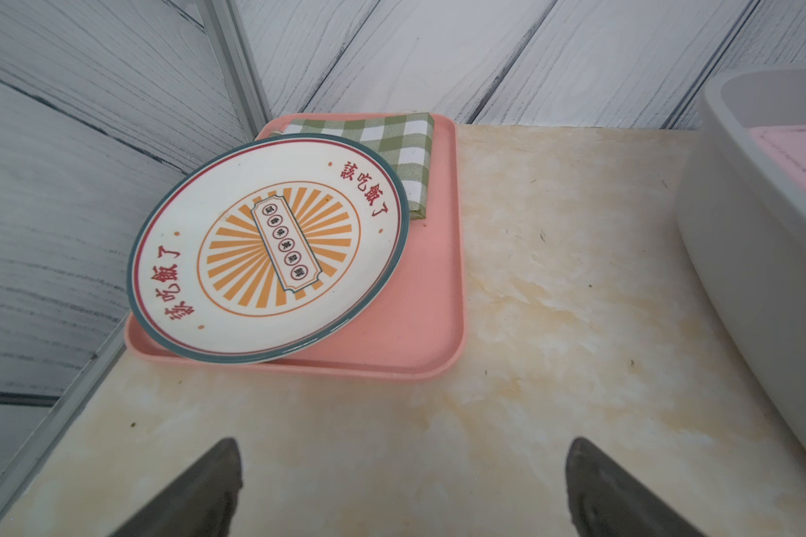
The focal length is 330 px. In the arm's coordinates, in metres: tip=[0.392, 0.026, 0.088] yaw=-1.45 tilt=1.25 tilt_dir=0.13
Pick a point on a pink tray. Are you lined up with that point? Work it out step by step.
Pink tray: pixel (402, 340)
Where the gripper would land if lowered vertically: (396, 505)
Error right in the picture ≈ 0.006 m
Error up in the picture ≈ 0.080 m
Picture right, in the arm's axes = (cos(yaw), sin(yaw)) = (cos(-1.45), sin(-1.45)) = (0.121, -0.993)
Picture up, in the arm's axes = (-sin(yaw), cos(yaw)) = (0.993, 0.121)
Move = error right × picture right + error up × picture up = 0.006 × (0.121, -0.993) + 0.080 × (0.993, 0.121) = (0.080, 0.004) m
Target = tip + move = (0.392, 0.026) + (0.080, 0.004) = (0.472, 0.030) m
Distance to move = √(0.080² + 0.004²) = 0.080 m
Lined up (within 0.02 m)? 0.080 ≥ 0.02, so no
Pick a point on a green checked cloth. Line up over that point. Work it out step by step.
Green checked cloth: pixel (399, 137)
Where the gripper would land if lowered vertically: (396, 505)
Error right in the picture ≈ 0.008 m
Error up in the picture ≈ 0.285 m
Picture right, in the arm's axes = (cos(yaw), sin(yaw)) = (cos(-1.45), sin(-1.45)) = (0.121, -0.993)
Picture up, in the arm's axes = (-sin(yaw), cos(yaw)) = (0.993, 0.121)
Move = error right × picture right + error up × picture up = 0.008 × (0.121, -0.993) + 0.285 × (0.993, 0.121) = (0.284, 0.027) m
Target = tip + move = (0.392, 0.026) + (0.284, 0.027) = (0.676, 0.053) m
Distance to move = √(0.284² + 0.027²) = 0.285 m
Lined up already (within 0.02 m)? 0.285 ≥ 0.02, so no
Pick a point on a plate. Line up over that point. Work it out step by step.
Plate: pixel (269, 247)
Where the gripper would land if lowered vertically: (396, 505)
Error right in the picture ≈ -0.094 m
Error up in the picture ≈ 0.150 m
Picture right, in the arm's axes = (cos(yaw), sin(yaw)) = (cos(-1.45), sin(-1.45)) = (0.121, -0.993)
Picture up, in the arm's axes = (-sin(yaw), cos(yaw)) = (0.993, 0.121)
Move = error right × picture right + error up × picture up = -0.094 × (0.121, -0.993) + 0.150 × (0.993, 0.121) = (0.138, 0.111) m
Target = tip + move = (0.392, 0.026) + (0.138, 0.111) = (0.530, 0.137) m
Distance to move = √(0.138² + 0.111²) = 0.177 m
Lined up already (within 0.02 m)? 0.177 ≥ 0.02, so no
